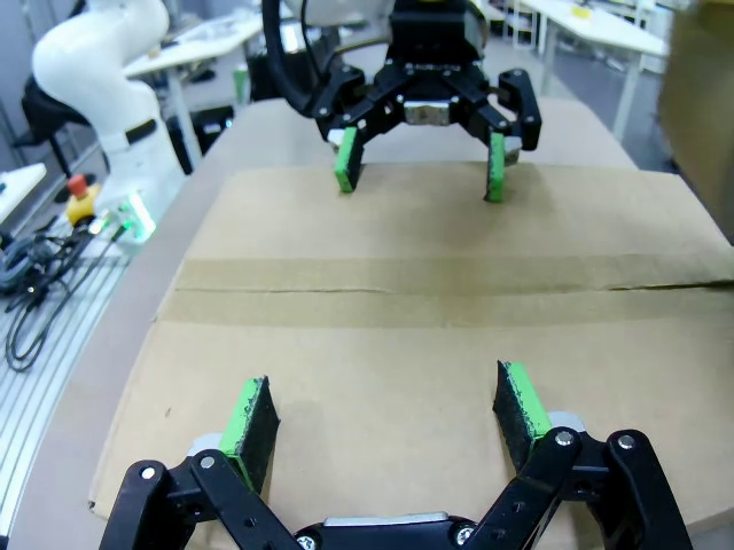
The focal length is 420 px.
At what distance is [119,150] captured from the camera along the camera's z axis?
1.697 ft

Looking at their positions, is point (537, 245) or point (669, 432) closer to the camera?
point (669, 432)

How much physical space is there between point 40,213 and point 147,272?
249.8 centimetres

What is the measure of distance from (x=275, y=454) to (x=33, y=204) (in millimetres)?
2938

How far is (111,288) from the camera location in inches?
21.78

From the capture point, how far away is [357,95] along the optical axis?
281 millimetres

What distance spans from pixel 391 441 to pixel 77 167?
10.689 ft

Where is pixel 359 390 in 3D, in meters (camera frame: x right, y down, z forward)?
(-0.003, 0.041, 0.158)

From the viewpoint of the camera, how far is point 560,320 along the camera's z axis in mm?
173

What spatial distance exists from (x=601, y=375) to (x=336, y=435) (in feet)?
0.352

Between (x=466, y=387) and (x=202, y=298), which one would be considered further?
(x=202, y=298)

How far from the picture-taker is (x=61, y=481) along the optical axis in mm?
223

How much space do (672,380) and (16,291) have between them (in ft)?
2.733

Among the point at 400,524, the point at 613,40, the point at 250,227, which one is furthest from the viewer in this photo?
the point at 613,40

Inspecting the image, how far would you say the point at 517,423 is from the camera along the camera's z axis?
4.60 inches

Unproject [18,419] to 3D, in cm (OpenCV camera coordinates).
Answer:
(-46.3, 17.9, 38.9)

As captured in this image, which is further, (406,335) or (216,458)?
(406,335)

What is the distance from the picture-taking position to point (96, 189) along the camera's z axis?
0.682m

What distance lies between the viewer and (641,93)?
9.990 feet

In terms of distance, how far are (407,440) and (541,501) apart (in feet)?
0.239

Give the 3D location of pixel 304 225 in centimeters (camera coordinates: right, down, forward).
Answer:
(-3.6, -3.4, 23.3)

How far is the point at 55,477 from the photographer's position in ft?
0.741

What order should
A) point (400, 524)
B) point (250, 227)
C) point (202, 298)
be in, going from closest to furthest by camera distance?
1. point (400, 524)
2. point (202, 298)
3. point (250, 227)
